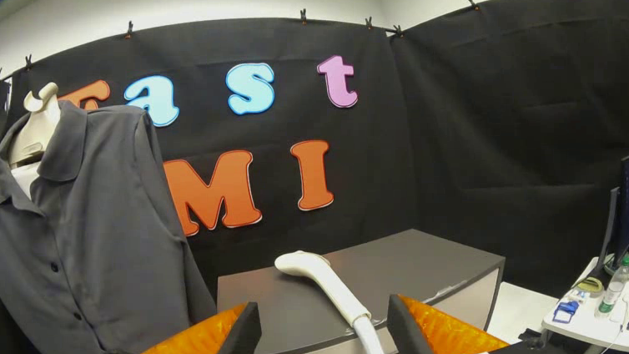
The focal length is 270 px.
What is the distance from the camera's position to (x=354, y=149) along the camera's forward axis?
4.680 feet

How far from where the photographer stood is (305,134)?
4.227ft

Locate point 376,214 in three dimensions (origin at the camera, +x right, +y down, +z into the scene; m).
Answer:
(0.343, 0.238, 1.466)

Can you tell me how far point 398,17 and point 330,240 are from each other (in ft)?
5.605

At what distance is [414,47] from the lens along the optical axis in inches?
54.32

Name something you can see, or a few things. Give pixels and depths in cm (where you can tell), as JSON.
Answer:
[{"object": "small white desk", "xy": [593, 329]}, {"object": "grey polo shirt", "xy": [84, 232]}, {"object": "white garment steamer", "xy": [326, 283], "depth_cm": 44.5}, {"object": "pale mannequin", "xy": [35, 124]}]

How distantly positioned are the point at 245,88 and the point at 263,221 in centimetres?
68.6

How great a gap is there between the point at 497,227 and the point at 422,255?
836 mm

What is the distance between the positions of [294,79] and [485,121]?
945mm

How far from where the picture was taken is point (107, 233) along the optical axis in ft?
1.006

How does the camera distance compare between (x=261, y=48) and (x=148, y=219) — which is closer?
(x=148, y=219)

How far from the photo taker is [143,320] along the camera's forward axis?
0.298 metres

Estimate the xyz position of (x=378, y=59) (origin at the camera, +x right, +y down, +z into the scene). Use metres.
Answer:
(0.384, -0.834, 1.509)

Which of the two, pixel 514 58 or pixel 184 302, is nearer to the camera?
pixel 184 302

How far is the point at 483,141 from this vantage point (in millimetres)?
1112

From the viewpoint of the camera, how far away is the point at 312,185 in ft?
4.265

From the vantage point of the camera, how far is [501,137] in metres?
1.017
